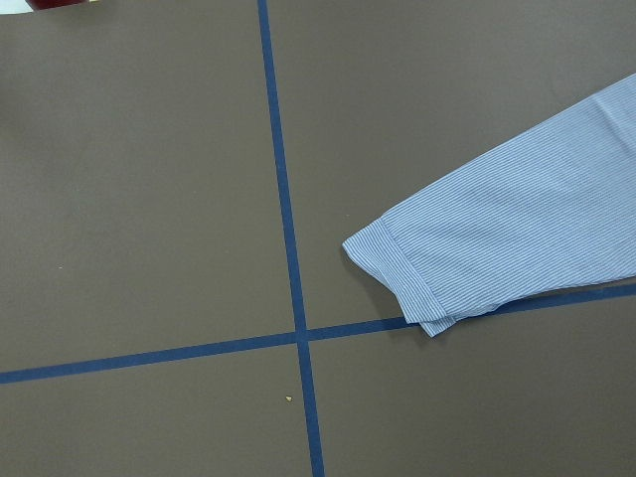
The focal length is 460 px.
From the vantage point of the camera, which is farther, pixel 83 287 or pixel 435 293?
pixel 83 287

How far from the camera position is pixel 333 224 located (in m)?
0.437

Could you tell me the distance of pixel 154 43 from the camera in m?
0.501

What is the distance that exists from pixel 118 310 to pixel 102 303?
17mm

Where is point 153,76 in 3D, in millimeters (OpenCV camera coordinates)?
(-175, -175, 490)

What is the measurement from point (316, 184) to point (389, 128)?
0.303 ft

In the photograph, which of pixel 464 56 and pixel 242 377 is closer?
pixel 242 377

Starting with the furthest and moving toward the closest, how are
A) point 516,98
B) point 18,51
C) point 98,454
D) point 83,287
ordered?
point 18,51 → point 516,98 → point 83,287 → point 98,454

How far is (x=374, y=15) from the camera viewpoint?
49.6 cm

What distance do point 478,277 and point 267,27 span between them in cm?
34.0

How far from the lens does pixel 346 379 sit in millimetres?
399

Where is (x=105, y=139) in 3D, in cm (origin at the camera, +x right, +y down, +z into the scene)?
(-21.7, -10.4, 47.2)

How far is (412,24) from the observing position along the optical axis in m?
0.490

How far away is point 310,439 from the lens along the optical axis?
387 millimetres

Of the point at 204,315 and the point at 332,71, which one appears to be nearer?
the point at 204,315

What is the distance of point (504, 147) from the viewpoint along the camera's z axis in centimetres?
44.5

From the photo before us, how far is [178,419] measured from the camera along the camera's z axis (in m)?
0.397

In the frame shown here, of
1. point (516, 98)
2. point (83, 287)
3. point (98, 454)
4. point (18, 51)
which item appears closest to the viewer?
point (98, 454)

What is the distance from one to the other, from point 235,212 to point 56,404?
0.761 ft

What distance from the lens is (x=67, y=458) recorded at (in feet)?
1.290

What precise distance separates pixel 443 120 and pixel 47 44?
1.435ft

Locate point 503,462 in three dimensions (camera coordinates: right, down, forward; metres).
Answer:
(0.150, 0.180, 0.375)

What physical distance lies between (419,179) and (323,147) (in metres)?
0.099
